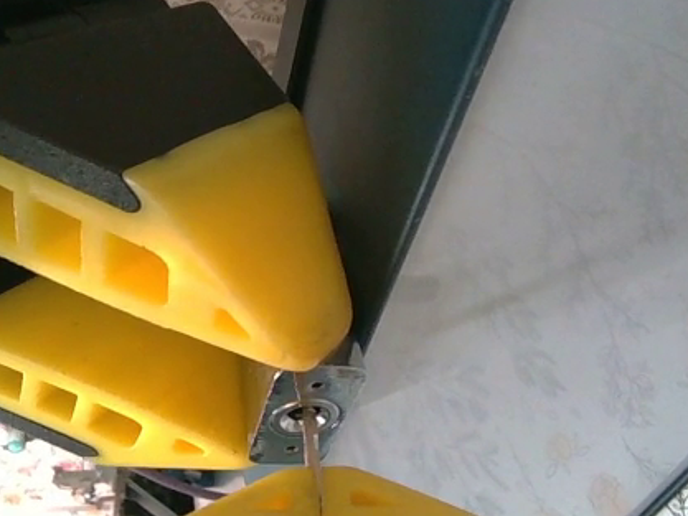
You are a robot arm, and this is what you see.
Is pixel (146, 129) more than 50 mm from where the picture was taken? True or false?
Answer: true
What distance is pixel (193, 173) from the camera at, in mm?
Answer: 85 mm
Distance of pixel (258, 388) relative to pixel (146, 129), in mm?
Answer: 51 mm
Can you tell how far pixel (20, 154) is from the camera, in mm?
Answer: 81 mm
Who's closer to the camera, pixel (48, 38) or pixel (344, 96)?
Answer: pixel (48, 38)
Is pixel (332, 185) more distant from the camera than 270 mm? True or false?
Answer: false
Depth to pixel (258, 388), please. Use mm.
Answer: 115 mm
